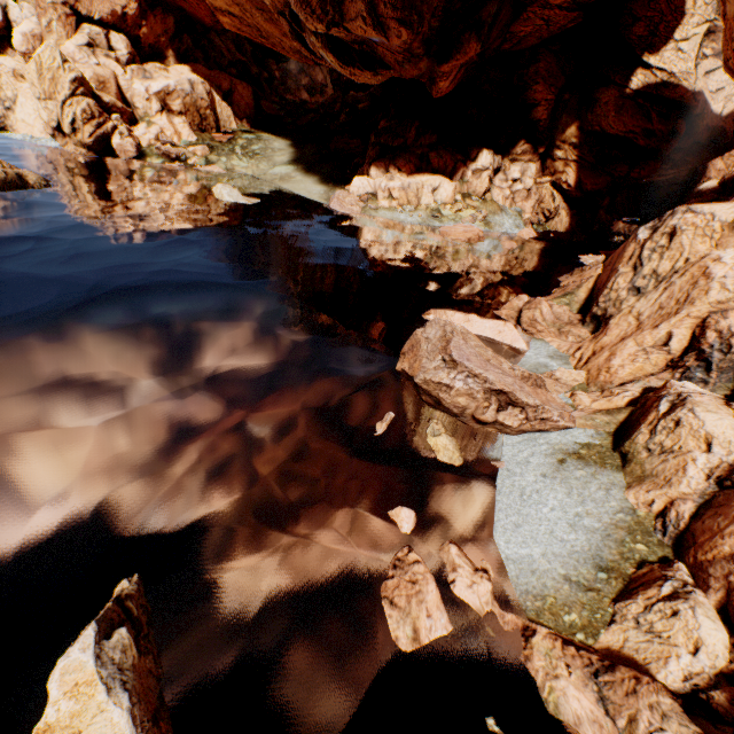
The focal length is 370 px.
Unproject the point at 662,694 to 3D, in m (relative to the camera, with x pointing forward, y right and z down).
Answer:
(5.43, 4.37, 4.85)

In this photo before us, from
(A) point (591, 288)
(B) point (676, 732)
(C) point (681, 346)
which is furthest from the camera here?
(A) point (591, 288)

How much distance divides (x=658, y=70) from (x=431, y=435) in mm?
46711

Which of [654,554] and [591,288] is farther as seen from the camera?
[591,288]

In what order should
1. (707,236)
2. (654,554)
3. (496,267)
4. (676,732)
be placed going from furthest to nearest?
(496,267) → (707,236) → (654,554) → (676,732)

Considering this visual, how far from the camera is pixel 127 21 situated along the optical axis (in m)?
42.4

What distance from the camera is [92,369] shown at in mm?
11008

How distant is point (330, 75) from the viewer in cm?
6481

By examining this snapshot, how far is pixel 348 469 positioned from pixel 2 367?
10.3 meters

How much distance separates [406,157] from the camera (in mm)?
36812

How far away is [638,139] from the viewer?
3684 centimetres

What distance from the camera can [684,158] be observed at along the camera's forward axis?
4259 cm

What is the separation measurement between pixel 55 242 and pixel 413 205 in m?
28.3

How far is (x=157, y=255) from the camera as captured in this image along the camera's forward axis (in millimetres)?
18891

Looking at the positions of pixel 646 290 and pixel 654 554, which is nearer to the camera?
pixel 654 554

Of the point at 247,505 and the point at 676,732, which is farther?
the point at 247,505

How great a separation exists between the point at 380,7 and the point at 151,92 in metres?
30.5

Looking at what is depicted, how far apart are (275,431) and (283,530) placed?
9.62 ft

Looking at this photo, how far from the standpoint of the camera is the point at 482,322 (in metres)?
17.1

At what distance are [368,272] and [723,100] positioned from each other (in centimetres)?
4586

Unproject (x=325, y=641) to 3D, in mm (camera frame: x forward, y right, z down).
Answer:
(6273, -716, 4695)

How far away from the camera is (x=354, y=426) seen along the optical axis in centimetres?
1072

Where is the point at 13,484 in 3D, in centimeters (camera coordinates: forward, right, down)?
(772, -744, 247)
